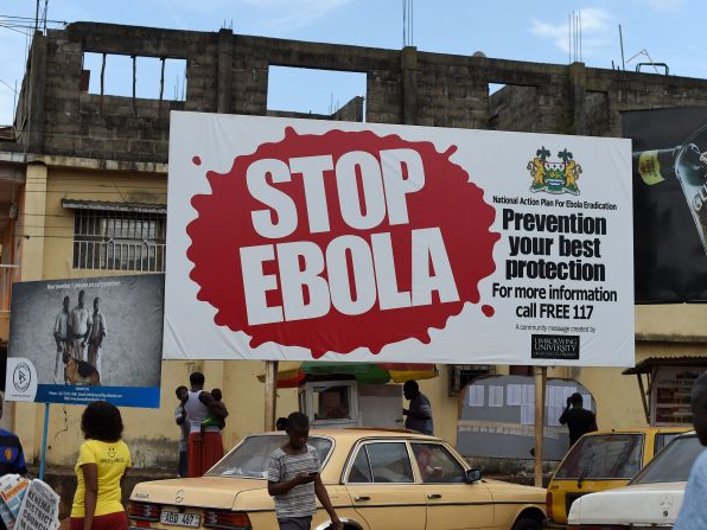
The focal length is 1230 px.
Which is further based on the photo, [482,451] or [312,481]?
[482,451]

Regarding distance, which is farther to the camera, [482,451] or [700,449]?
[482,451]

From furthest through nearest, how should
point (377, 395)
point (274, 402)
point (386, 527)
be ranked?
point (377, 395), point (274, 402), point (386, 527)

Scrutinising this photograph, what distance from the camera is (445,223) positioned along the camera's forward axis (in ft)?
46.2

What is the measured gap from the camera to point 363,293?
1369cm

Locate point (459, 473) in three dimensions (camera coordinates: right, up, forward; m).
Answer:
(0.97, -1.91, 11.29)

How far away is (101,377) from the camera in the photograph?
47.8 ft

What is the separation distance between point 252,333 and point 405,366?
10.4 ft

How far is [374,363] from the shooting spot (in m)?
15.2

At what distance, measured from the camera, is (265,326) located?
1338 centimetres

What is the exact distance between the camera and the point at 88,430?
7820 millimetres

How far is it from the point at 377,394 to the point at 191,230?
3.81 meters

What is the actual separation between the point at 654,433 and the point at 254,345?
4.34 meters

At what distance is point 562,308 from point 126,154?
10.8 meters

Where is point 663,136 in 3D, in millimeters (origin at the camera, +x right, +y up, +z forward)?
(3893, 1608, 15450)

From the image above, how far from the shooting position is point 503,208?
14333 mm

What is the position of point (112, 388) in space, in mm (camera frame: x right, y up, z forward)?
(-2815, -1439, 14430)

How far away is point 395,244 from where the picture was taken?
13.9 m

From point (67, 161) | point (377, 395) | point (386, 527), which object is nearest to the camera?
point (386, 527)

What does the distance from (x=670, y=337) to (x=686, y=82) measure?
5.55 m

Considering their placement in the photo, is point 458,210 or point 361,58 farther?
point 361,58

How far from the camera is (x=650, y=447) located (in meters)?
11.5

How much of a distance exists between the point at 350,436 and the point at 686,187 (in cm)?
670
